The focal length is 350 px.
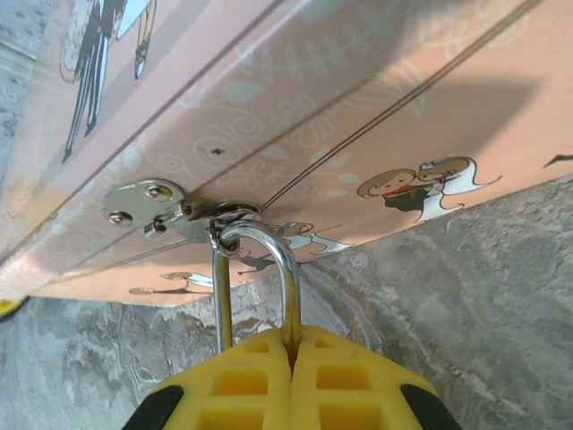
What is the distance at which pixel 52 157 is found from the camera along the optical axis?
10.2cm

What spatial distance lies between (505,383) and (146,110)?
0.102 metres

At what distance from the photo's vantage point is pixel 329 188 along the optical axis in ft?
0.263

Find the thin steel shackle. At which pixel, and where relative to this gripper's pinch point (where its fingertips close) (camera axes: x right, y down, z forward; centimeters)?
(255, 231), offset (-0.8, -3.2, -1.3)

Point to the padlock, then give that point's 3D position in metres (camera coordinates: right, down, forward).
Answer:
(291, 287), at (0.001, 0.017, 0.083)

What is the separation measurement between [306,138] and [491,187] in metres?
0.059

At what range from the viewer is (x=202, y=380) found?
2.62 inches

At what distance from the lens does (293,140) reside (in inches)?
2.43

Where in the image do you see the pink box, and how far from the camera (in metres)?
(376, 116), 0.058 metres

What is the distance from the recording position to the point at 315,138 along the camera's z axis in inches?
2.44

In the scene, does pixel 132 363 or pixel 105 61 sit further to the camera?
pixel 132 363

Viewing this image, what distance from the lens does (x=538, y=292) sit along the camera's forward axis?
0.086m

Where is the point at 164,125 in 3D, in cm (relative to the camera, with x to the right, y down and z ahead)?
(-2.0, -1.5, 5.7)

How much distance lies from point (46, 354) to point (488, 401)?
349mm

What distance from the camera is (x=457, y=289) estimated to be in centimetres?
9.9

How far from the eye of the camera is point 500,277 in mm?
92

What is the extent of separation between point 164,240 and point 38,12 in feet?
2.079

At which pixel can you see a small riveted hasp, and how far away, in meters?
(143,202), 0.073 meters

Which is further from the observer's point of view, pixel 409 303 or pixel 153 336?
pixel 153 336

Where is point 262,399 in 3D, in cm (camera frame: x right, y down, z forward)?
(-0.4, 3.2, 6.0)

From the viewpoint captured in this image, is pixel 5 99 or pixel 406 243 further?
pixel 5 99
